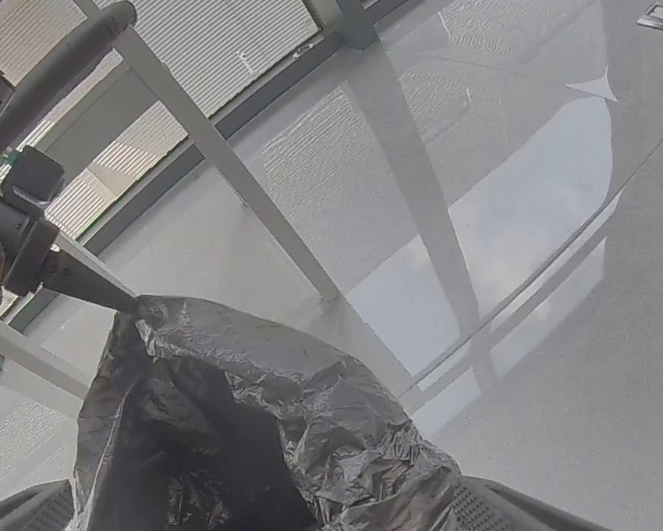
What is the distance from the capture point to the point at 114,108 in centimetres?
32.6

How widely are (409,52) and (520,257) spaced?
0.677 m

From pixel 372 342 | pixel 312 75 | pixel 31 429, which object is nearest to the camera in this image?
pixel 372 342

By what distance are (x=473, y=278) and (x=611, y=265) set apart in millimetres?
167

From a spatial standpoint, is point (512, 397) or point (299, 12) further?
point (299, 12)

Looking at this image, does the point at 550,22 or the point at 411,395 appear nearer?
the point at 411,395

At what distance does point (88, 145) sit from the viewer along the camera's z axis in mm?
328

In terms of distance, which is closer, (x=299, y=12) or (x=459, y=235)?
(x=459, y=235)

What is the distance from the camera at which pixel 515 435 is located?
1.232 feet

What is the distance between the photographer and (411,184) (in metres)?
0.660

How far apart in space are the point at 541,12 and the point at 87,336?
4.265 feet

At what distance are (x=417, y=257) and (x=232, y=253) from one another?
37.5 centimetres

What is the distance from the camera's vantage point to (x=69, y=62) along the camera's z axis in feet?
0.900

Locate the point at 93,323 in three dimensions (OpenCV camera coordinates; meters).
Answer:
(-0.581, 0.140, 0.869)

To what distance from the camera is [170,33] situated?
3.213ft

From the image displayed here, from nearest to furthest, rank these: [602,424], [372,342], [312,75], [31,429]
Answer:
[602,424] → [372,342] → [31,429] → [312,75]

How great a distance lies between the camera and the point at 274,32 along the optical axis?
1113mm

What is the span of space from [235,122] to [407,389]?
0.919 metres

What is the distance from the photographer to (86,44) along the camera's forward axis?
275 millimetres

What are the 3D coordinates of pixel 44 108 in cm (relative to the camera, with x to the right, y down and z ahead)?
(-24.2, -14.1, 28.1)

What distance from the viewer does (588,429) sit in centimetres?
34.6

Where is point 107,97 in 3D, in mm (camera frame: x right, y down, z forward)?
(-199, -157, 316)

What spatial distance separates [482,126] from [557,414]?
1.586 ft
